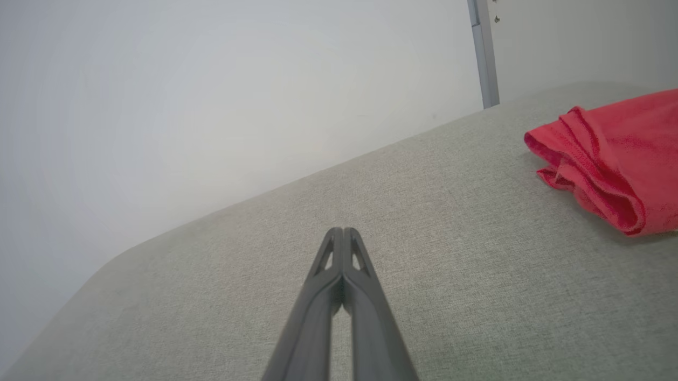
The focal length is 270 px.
Q1. Where in the image can you see a bunched red garment?
A1. <614, 157>

Q2. Given 3 in, is pixel <615, 275> nearer the camera than that? Write 1 for yes and 0 for no.
A2. 0

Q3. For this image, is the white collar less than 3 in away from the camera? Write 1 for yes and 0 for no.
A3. I can't see the white collar here.

